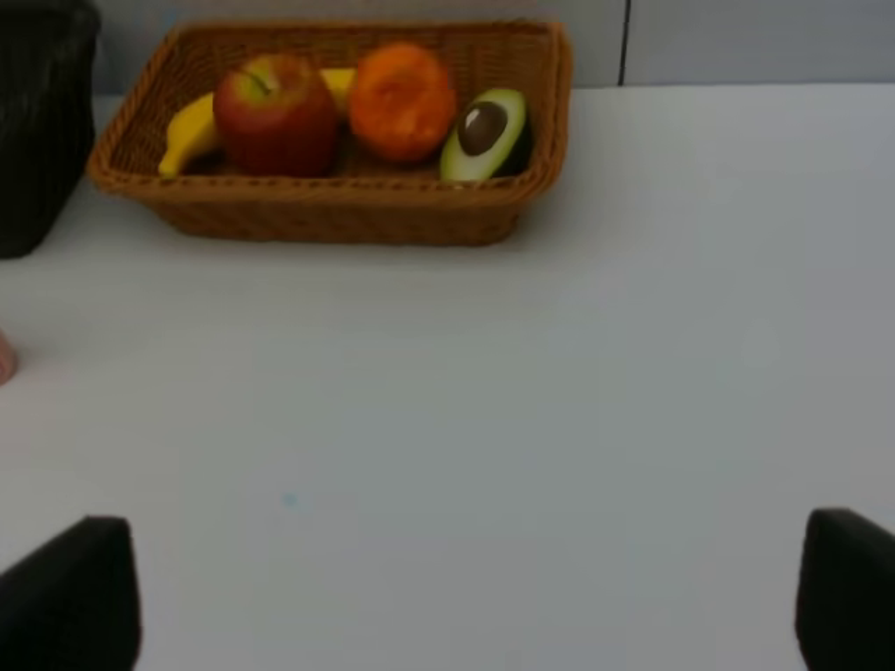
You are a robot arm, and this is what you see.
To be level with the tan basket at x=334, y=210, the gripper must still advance 0.407 metres.
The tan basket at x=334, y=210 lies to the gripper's left.
